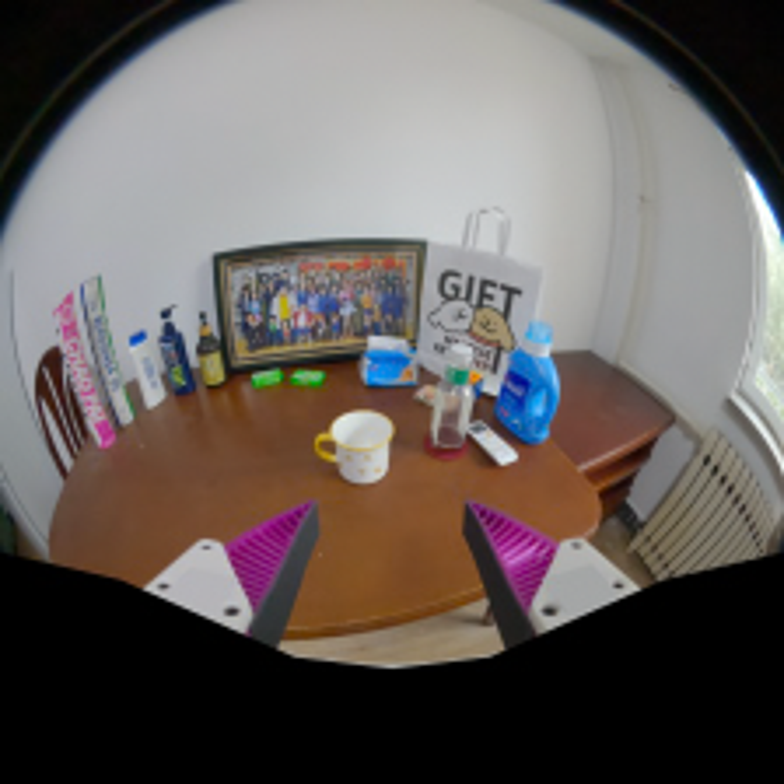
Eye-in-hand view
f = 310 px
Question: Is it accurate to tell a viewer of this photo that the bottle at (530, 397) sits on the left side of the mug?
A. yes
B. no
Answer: B

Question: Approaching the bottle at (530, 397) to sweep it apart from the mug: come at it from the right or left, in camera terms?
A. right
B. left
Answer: B

